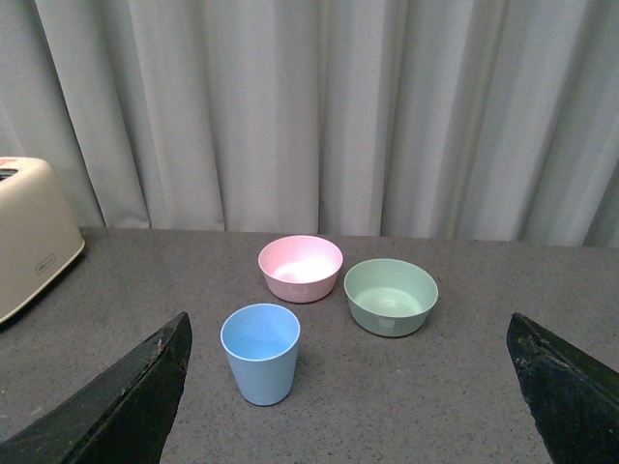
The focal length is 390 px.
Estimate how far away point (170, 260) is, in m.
0.631
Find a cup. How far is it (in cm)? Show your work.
Position in the image: (261, 333)
Edge pixels: (250, 306), (284, 398)
Apparent size = sqrt((284 - 250)^2 + (398 - 306)^2) = 98 px
Real size ≈ 10.0 cm
Depth = focal length * real size / apparent size = 390 * 10.0 / 98 = 39.8 cm
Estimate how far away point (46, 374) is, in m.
0.435
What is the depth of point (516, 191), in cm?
65.3
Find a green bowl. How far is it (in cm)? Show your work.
Position in the image: (392, 294)
Edge pixels: (348, 297), (437, 297)
Apparent size = 437 - 348 = 89 px
Real size ≈ 11.5 cm
Depth = focal length * real size / apparent size = 390 * 11.5 / 89 = 50.4 cm
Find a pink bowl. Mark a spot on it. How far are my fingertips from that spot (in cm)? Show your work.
Where the fingertips would meet: at (340, 323), depth ≈ 10.0 cm
Pink bowl: at (300, 265), depth ≈ 60.8 cm
Ahead = object depth - fingertip depth = 60.8 - 10.0 = 50.8 cm
Right of the fingertips ≈ -2.4 cm
Down from the fingertips ≈ 2.2 cm
Straight-line distance = sqrt(ahead^2 + right^2 + down^2) = sqrt(50.8^2 + (-2.4)^2 + 2.2^2) = 50.9 cm
